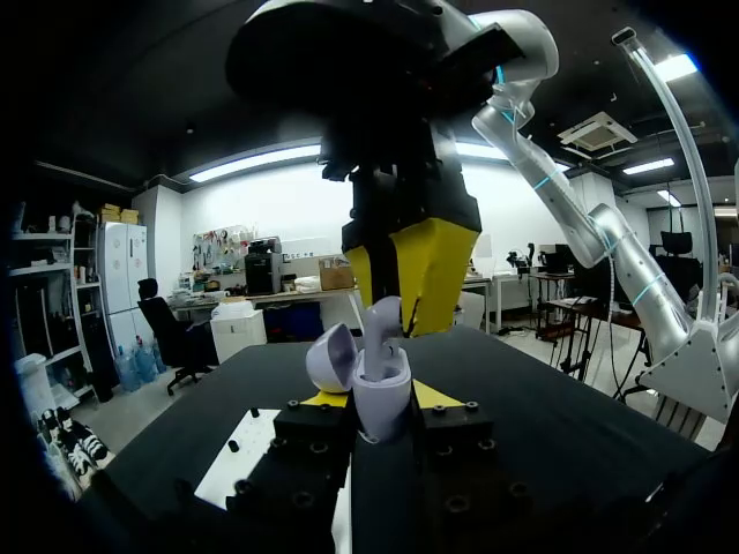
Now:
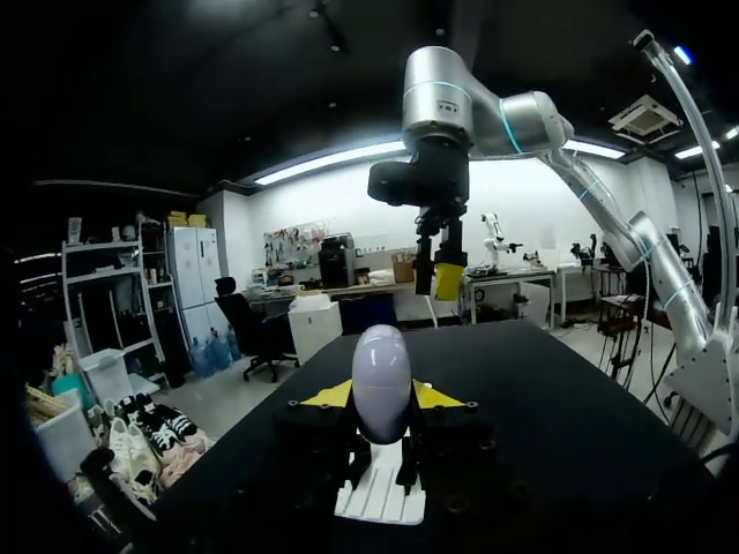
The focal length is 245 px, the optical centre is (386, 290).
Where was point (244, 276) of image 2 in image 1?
[171, 280]
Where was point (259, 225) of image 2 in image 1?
[189, 226]
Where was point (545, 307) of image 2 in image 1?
[480, 315]
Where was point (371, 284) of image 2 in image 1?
[297, 291]
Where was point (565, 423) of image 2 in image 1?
[552, 452]
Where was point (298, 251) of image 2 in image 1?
[225, 254]
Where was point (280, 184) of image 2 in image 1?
[214, 182]
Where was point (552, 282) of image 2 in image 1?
[487, 290]
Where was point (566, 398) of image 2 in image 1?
[543, 418]
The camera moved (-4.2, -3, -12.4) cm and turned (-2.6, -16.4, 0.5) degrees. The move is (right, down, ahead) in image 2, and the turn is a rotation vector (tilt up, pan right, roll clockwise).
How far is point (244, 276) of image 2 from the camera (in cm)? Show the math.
Match in image 1: (171, 280)
Lens distortion: too large to triangulate
Depth by eye ~ 341.0 cm
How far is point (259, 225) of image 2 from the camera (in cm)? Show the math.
Match in image 1: (189, 226)
Lens distortion: too large to triangulate
Depth by eye ~ 360.9 cm
